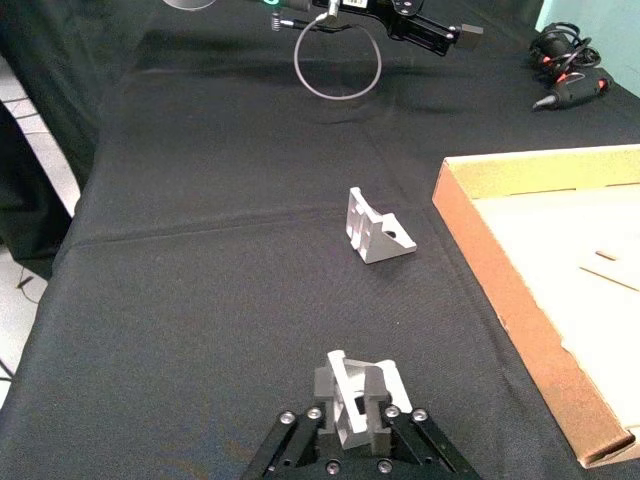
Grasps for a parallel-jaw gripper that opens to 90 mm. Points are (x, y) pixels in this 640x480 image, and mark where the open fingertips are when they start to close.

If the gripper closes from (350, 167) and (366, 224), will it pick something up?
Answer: No

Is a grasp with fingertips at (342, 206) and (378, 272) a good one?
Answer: Yes

